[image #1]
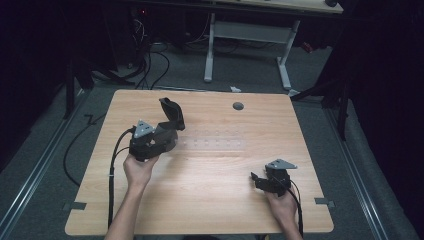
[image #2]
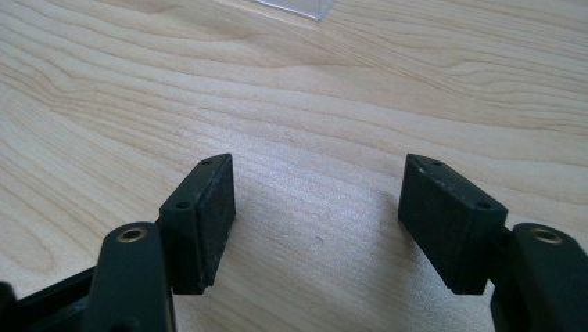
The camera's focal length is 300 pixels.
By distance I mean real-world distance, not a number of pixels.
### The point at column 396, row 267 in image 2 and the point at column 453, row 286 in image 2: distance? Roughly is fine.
about 3 cm

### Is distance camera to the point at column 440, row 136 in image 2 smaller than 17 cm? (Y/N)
Y

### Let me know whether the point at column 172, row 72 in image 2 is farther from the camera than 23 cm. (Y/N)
N

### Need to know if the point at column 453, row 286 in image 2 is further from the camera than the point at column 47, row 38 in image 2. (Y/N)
N

